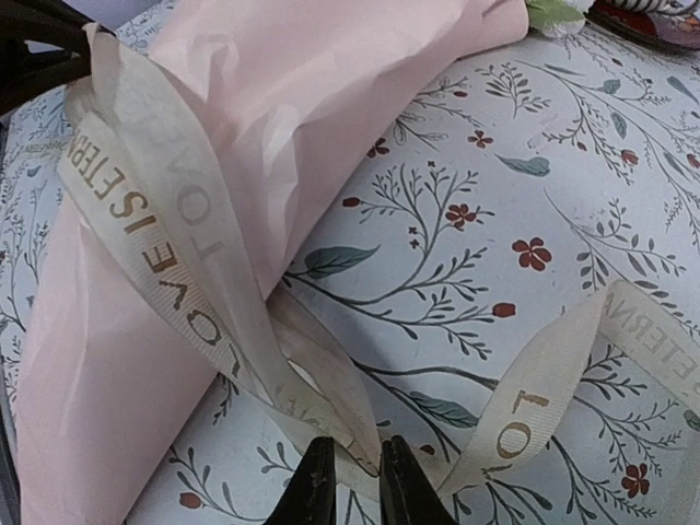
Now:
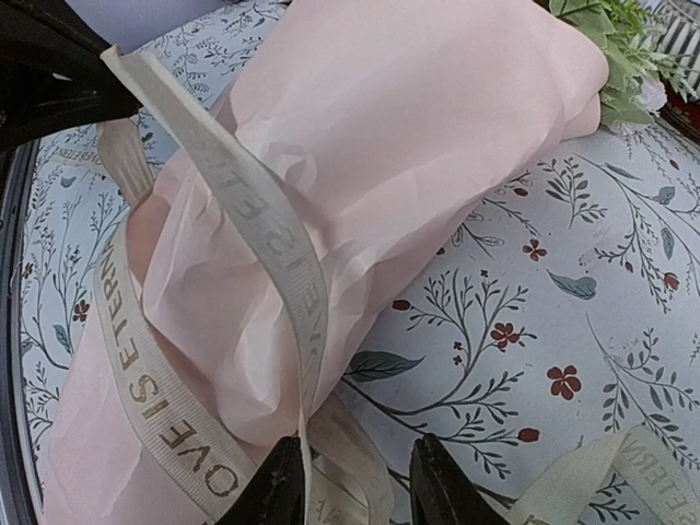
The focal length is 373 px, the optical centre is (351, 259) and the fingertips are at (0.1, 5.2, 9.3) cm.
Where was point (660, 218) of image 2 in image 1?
[607, 104]
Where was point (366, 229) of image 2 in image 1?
[290, 97]
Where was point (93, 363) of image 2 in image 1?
[53, 292]
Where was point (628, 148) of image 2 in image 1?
[567, 51]
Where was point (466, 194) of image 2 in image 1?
[383, 61]
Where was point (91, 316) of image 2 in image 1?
[52, 245]
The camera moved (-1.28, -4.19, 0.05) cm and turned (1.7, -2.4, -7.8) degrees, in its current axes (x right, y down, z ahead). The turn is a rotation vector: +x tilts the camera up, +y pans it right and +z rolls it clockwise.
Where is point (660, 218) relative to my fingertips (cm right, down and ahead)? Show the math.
Same point in image 1: (607, 104)
Lens distortion: too large to triangulate
Estimated depth ≈ 17.3 cm
Right of the camera ≈ 18.9 cm
Down from the camera ≈ -2.6 cm
Offset = (right, down, depth) - fingertips = (18.9, -2.6, 17.3) - (0.1, 5.2, 9.3) = (18.8, -7.8, 8.0) cm
Between the fingers? no
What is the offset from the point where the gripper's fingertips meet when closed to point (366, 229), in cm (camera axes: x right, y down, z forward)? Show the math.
Same point in image 1: (290, 97)
Lens distortion: too large to triangulate
Estimated depth ≈ 11.4 cm
Right of the camera = (x - centre x) * depth / focal length = (366 - 351) * 11.4 / 373 = 0.5 cm
Down from the camera = (y - centre y) * depth / focal length = (229 - 259) * 11.4 / 373 = -0.9 cm
Offset = (right, down, depth) - fingertips = (0.5, -0.9, 11.4) - (0.1, 5.2, 9.3) = (0.4, -6.1, 2.1) cm
Between the fingers? no
